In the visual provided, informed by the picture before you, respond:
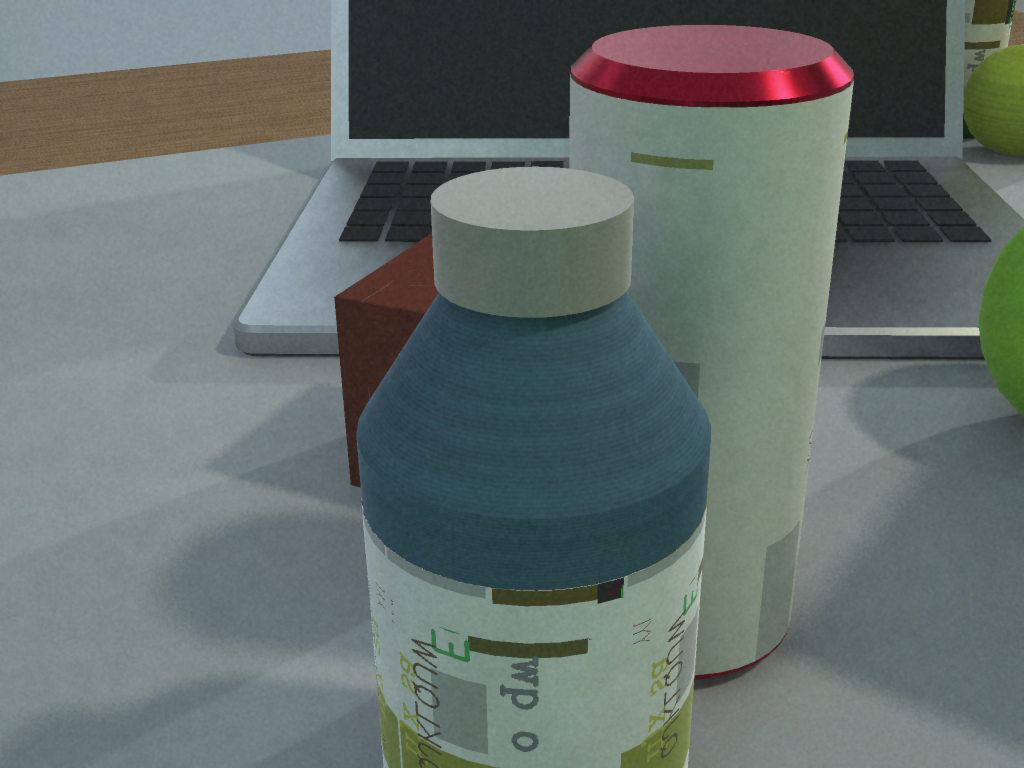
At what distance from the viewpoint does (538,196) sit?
0.574ft

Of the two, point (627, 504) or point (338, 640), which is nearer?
point (627, 504)

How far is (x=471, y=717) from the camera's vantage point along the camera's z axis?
0.610 feet

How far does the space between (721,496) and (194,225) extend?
369 millimetres

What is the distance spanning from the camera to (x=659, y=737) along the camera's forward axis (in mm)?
196

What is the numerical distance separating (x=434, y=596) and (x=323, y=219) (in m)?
0.354

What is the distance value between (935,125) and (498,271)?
1.568 feet

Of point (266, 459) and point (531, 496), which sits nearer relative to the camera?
point (531, 496)

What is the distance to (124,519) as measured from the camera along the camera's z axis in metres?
0.325

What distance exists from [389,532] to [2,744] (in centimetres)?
12.4

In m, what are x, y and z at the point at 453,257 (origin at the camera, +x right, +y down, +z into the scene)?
(-0.008, -0.018, 0.169)

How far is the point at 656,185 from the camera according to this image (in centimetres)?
21.1

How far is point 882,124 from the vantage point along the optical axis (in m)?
0.582

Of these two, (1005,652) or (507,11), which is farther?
(507,11)

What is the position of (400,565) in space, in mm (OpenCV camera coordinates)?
(-17, 28, 181)

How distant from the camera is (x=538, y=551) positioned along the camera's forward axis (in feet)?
0.556

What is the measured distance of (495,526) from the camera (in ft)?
0.552
